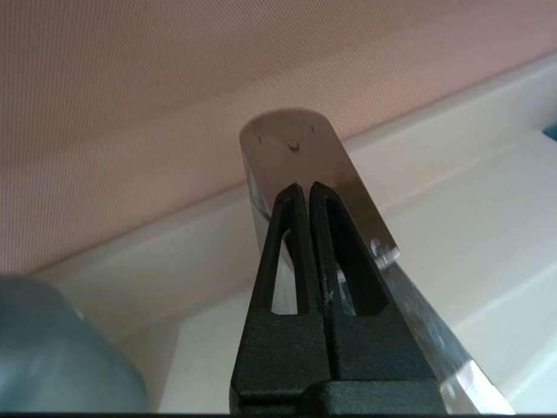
ok so the chrome faucet handle @ (301, 154) and point (429, 145), which one is further away from the camera in this shot
=> Point (429, 145).
ok so point (483, 315) and point (476, 204), which one is further away from the camera in this shot
=> Point (476, 204).
ok so point (381, 159) and point (107, 213), which one is further away from the camera in this shot
=> Point (381, 159).
ok so point (166, 186) and point (310, 161), which one is further away from the camera in this shot
=> Point (166, 186).
